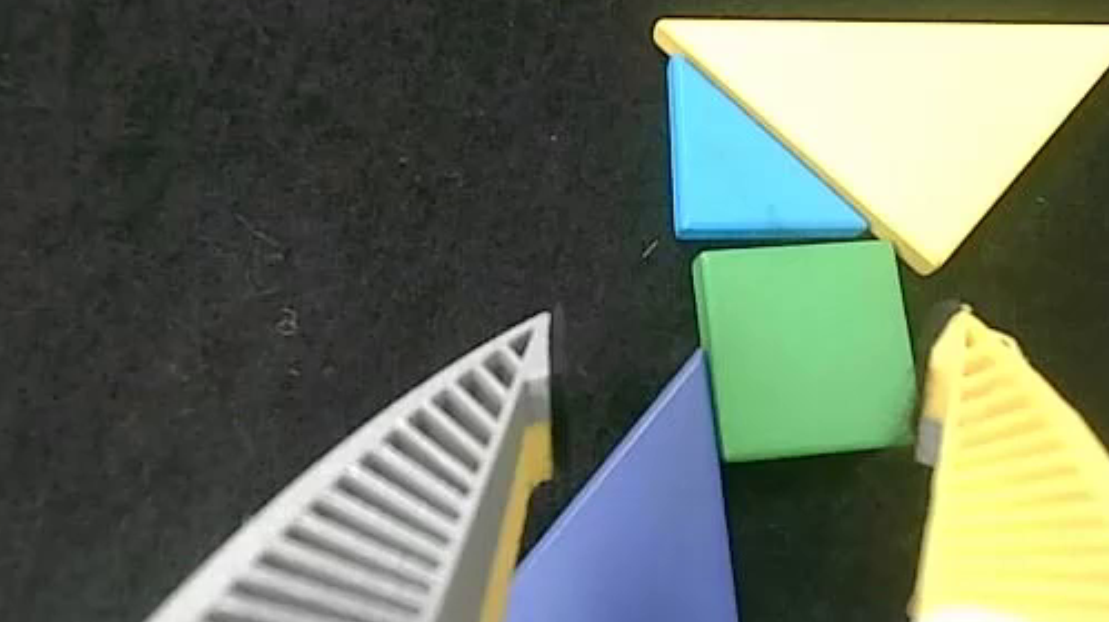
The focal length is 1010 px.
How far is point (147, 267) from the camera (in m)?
0.174
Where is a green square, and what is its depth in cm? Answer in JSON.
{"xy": [803, 352], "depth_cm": 17.1}
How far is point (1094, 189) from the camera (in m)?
0.197
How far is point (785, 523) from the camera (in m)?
0.171
